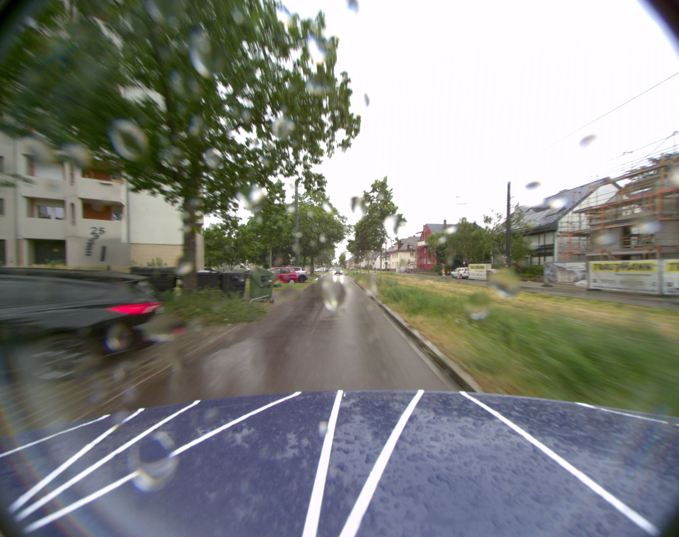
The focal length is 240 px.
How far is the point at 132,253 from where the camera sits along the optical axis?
1811 centimetres

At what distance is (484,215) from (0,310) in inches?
1654

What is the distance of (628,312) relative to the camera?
327 inches

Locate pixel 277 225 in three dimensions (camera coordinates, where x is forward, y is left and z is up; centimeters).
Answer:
(1496, 395, 287)

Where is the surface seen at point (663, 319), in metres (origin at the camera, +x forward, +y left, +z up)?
(7.33, -9.91, -1.47)

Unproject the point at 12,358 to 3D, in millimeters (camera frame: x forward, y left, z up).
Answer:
(2881, 3966, -1049)

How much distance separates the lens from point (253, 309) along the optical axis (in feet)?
26.2

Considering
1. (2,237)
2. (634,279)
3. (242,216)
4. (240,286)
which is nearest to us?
(240,286)

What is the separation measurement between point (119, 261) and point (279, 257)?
67.6 feet

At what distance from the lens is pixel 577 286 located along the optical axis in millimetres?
16303

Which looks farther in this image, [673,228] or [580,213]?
[580,213]

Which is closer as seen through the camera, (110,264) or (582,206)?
(110,264)

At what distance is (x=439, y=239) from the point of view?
165 feet

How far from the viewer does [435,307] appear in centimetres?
728

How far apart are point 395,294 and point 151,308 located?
7.94 m

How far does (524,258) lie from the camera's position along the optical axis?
3022 centimetres

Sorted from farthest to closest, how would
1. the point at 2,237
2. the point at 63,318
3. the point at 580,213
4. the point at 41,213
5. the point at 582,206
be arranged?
the point at 582,206, the point at 580,213, the point at 41,213, the point at 2,237, the point at 63,318

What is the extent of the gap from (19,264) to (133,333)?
21149 mm

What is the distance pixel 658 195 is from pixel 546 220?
40.1 feet

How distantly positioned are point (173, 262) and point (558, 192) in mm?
46553

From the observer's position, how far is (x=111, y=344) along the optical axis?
11.2 feet

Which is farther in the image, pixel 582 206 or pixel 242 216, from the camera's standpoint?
pixel 582 206

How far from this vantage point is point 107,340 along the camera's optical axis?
11.0ft
